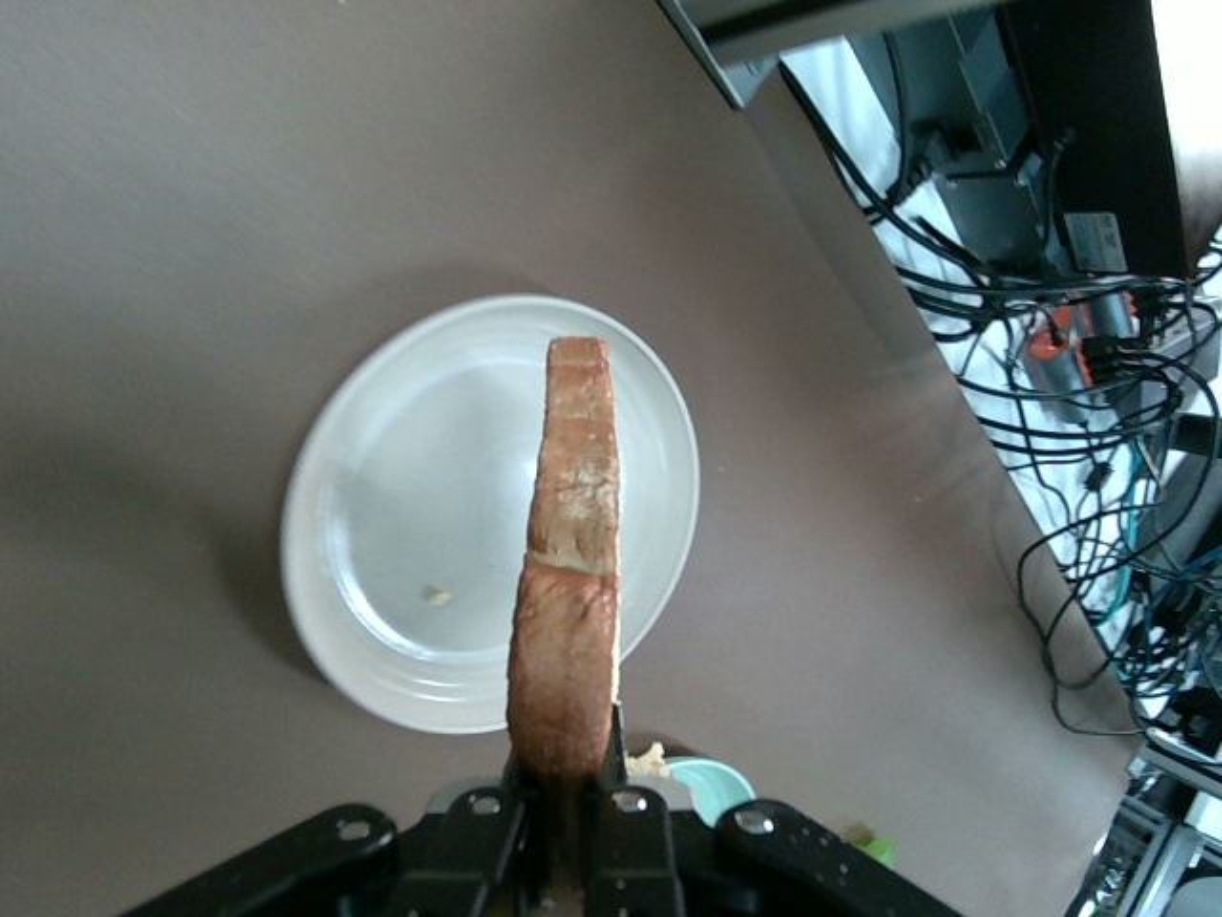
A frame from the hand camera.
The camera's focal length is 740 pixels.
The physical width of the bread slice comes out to 16 mm.
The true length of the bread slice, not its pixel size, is 88 mm.
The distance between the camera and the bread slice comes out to 122 mm.
